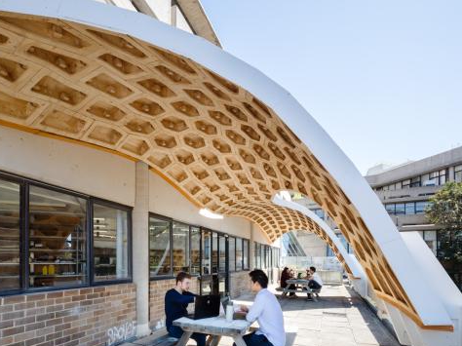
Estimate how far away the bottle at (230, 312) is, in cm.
470.7
